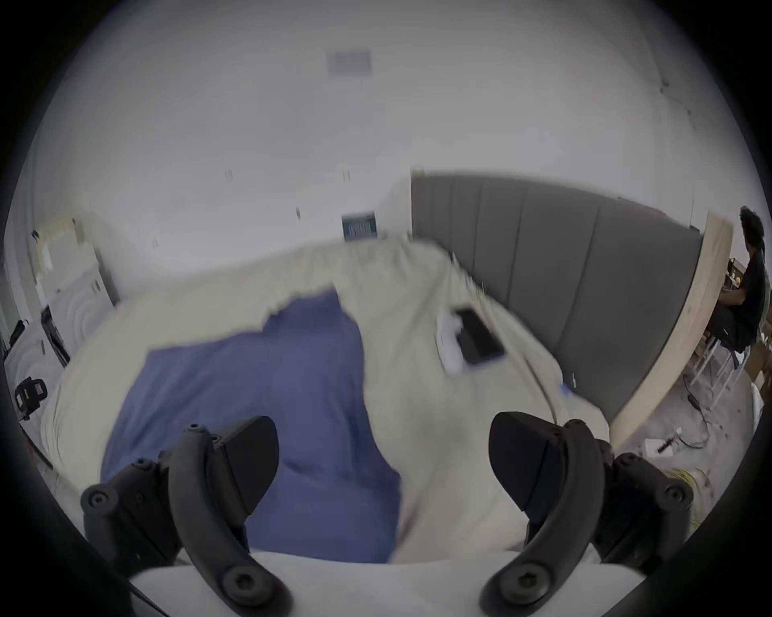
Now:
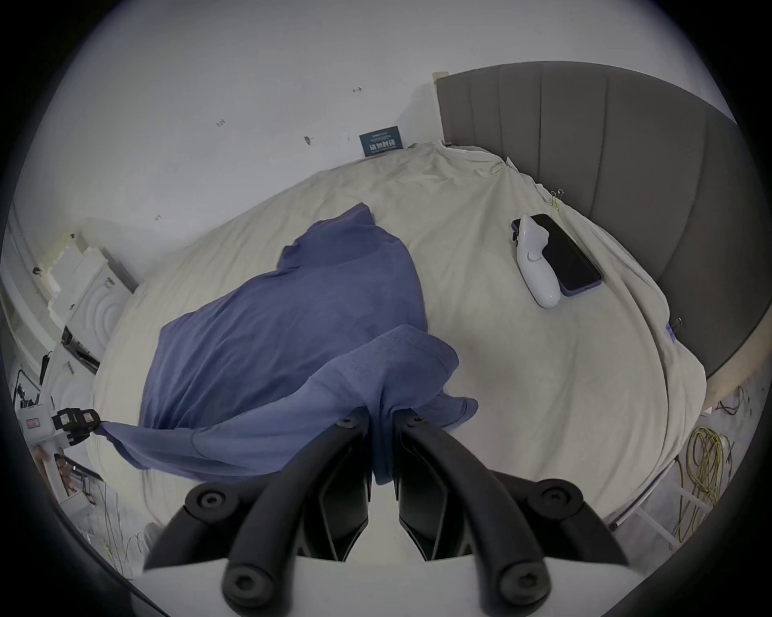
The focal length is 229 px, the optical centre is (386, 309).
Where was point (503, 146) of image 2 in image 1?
[450, 242]
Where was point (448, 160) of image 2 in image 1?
[407, 253]
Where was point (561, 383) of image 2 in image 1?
[454, 427]
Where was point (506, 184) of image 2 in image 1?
[445, 280]
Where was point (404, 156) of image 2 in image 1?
[374, 245]
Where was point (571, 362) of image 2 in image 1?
[465, 413]
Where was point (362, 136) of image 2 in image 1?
[343, 217]
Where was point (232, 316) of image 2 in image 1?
[219, 358]
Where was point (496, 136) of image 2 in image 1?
[447, 235]
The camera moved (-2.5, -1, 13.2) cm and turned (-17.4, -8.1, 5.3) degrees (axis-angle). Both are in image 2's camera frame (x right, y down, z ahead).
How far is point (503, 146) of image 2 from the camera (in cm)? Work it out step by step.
In image 1: (450, 242)
Lens distortion: too large to triangulate
Estimated depth ≈ 42.9 cm
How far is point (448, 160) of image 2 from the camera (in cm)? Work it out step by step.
In image 1: (407, 253)
Lens distortion: too large to triangulate
Estimated depth ≈ 56.3 cm
